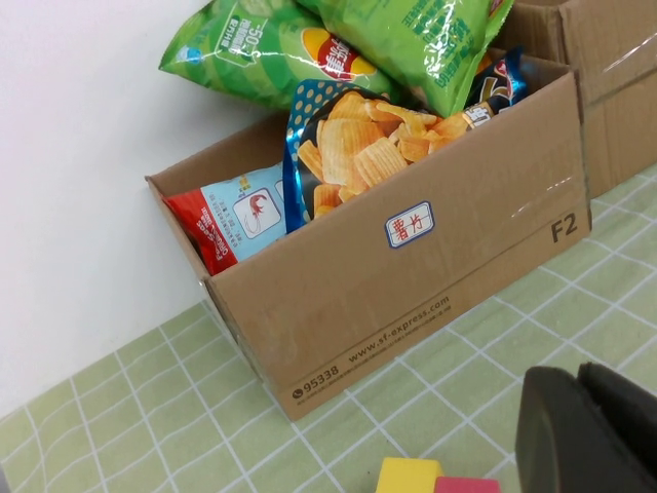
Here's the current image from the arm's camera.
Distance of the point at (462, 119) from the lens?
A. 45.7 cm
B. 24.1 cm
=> A.
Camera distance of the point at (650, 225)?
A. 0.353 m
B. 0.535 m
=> B.
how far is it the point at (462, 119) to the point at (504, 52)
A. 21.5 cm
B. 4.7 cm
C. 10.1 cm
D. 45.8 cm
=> C.
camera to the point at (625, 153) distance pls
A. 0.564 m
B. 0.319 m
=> A.
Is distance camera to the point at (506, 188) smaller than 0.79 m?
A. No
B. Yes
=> B.
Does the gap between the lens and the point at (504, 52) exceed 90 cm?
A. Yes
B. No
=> B.
